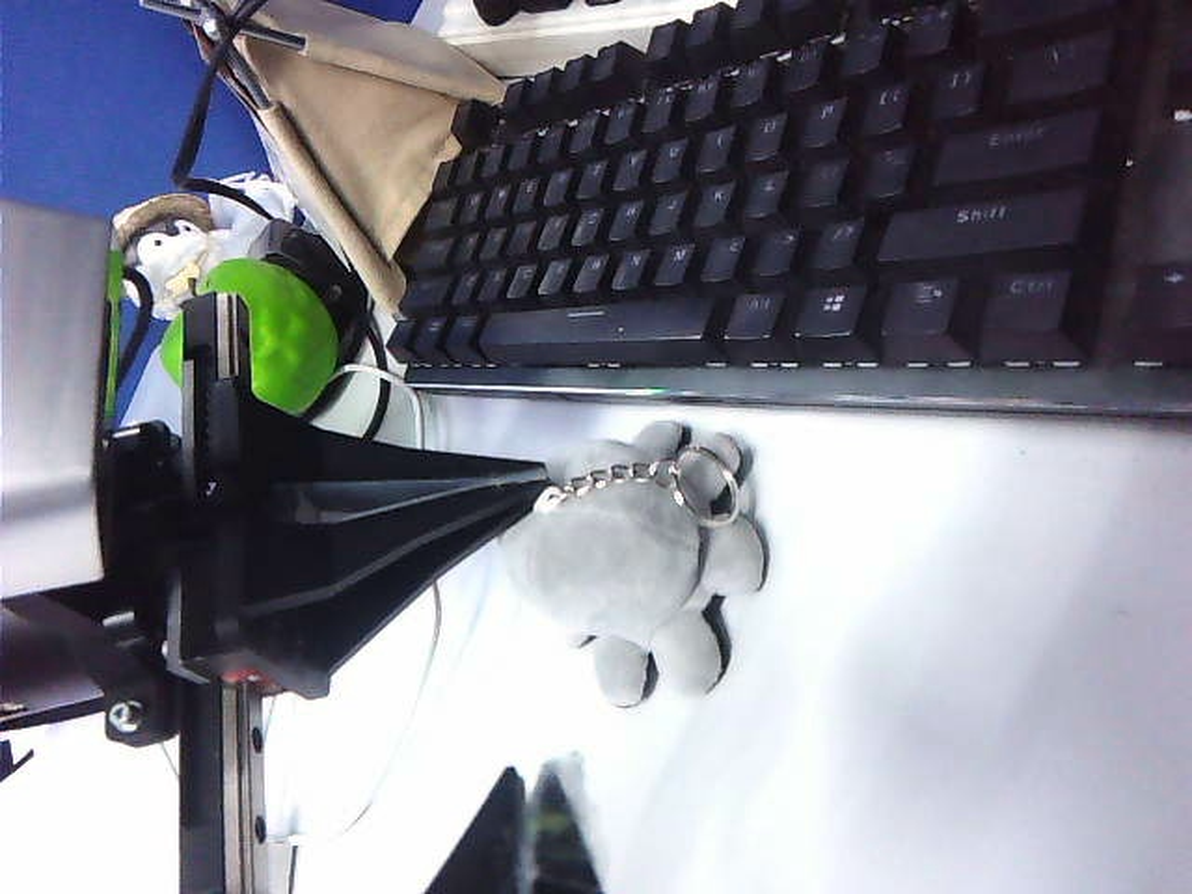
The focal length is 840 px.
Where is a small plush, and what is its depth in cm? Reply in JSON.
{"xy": [619, 559], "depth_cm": 22.9}
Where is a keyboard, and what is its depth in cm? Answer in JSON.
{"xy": [880, 203], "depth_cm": 21.7}
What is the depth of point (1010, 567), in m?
0.202
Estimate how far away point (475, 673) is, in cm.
30.7
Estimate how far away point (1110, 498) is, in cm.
19.4
